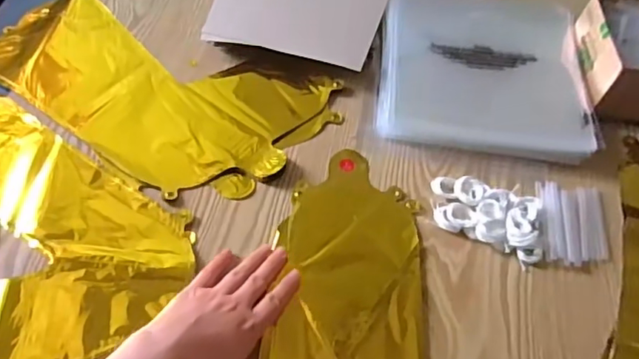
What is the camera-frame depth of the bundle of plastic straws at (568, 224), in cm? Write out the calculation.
Edge pixels: (573, 188), (573, 268)
Real size across the view: about 7.5 cm
Size in the image = 268 - 188 = 80 px
Focal length: about 530 px
Depth = focal length * real size / size in the image = 530 * 7.5 / 80 = 49.7 cm
